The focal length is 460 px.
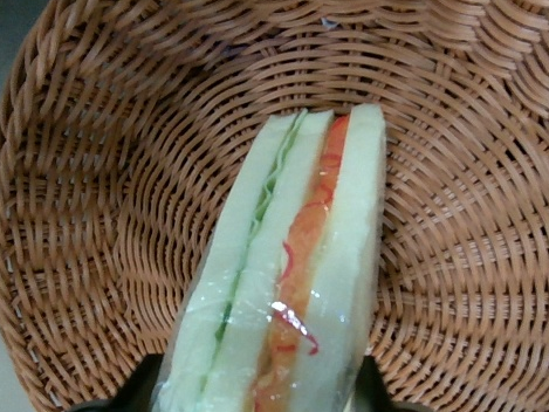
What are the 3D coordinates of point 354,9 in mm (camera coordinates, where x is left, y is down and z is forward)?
(-29, -72, 170)

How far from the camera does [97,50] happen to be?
0.591 ft

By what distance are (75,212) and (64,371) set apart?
0.08 meters

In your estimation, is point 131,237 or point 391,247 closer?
point 391,247

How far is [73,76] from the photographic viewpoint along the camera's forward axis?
0.609 feet

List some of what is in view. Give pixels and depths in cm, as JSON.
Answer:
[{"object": "sandwich", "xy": [279, 336], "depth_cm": 12.0}, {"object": "round reddish-brown wicker basket", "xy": [478, 184], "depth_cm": 16.9}]

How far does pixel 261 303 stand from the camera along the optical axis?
0.13 meters

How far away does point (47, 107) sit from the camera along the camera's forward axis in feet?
0.62

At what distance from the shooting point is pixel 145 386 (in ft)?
0.39

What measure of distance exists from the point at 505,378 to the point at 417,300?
5.0 cm

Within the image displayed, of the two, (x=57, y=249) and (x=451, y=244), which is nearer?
(x=451, y=244)

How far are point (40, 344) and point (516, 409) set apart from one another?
8.71 inches

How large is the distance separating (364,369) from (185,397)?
50 mm

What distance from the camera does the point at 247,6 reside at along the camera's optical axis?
177 mm

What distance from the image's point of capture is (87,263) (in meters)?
0.23

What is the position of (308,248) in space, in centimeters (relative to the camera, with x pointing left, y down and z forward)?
(-1.0, 1.3, 13.3)

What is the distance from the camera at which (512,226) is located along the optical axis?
16.9 cm
